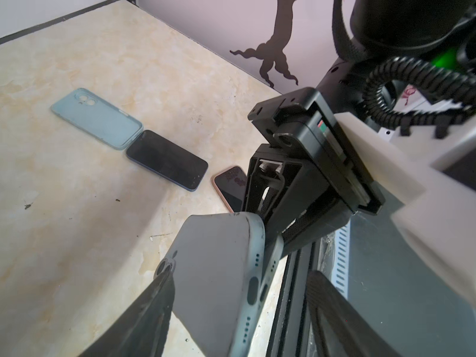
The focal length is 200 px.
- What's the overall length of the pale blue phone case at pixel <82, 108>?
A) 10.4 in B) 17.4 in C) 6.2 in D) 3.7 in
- C
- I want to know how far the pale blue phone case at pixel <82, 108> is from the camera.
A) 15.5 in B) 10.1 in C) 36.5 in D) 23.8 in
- A
